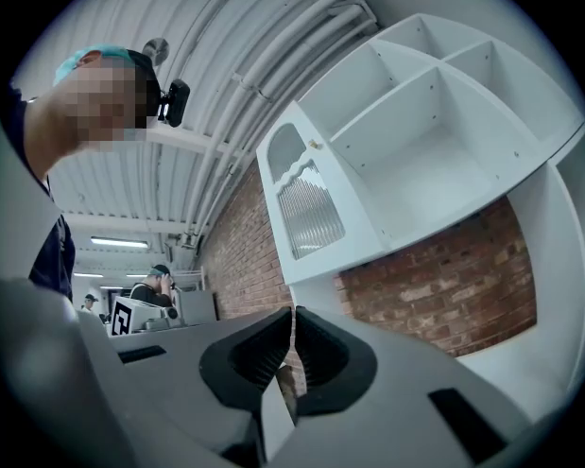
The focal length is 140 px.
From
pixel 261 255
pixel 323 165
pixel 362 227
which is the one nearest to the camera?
pixel 362 227

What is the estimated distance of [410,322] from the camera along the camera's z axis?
1.288ft

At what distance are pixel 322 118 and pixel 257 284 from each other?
1201 mm

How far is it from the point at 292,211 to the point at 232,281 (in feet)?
4.724

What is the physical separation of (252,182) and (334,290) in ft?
3.966

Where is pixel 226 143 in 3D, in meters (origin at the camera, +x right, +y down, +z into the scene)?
(-0.661, -0.902, 1.207)

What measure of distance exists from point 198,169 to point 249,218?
45.43 inches

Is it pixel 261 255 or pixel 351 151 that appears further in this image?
pixel 261 255

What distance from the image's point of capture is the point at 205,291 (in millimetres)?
1893

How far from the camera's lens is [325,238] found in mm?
344

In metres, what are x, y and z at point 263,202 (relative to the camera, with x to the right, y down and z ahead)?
(-0.243, -0.258, 1.153)

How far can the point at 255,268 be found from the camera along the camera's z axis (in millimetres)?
1171

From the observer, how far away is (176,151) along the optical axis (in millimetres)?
1274

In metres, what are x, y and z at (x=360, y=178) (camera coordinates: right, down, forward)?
(0.253, -0.208, 0.481)

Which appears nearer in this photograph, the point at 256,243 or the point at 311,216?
the point at 311,216

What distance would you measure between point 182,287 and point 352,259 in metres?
3.936

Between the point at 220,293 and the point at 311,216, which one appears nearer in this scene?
the point at 311,216

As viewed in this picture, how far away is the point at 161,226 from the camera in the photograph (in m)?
2.194

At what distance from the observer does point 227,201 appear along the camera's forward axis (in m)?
1.827

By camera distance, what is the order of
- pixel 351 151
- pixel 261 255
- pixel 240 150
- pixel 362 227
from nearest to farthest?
1. pixel 362 227
2. pixel 351 151
3. pixel 261 255
4. pixel 240 150

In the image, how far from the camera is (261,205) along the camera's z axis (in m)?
1.171

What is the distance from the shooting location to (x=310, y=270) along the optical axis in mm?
364

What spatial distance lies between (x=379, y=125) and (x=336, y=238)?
351 millimetres
